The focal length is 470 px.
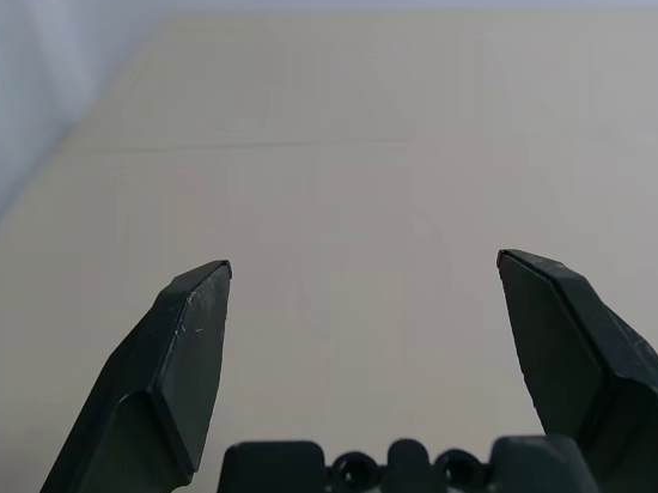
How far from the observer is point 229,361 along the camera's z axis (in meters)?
0.275

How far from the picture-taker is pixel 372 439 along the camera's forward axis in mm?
232

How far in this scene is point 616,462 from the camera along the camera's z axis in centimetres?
8.0

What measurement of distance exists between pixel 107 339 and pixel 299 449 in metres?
0.262

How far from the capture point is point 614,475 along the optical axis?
0.264 feet

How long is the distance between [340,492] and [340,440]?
0.186 metres

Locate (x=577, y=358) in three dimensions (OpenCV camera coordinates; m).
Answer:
(0.047, 0.021, 0.088)

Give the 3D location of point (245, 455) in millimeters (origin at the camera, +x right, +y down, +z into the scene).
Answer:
(-11, 28, 62)

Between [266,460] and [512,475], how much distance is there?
0.032 m

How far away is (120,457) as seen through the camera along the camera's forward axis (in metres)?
0.073

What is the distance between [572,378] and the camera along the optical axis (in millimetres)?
89

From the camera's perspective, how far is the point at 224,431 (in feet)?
0.773

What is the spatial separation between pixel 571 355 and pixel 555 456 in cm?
3.5

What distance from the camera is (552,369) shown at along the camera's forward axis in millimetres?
98

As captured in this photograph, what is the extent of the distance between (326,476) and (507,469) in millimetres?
23

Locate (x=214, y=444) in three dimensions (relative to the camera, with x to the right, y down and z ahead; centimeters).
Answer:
(-5.5, 9.6, 22.5)

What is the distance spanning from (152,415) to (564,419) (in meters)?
0.078

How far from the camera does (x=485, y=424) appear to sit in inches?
9.30
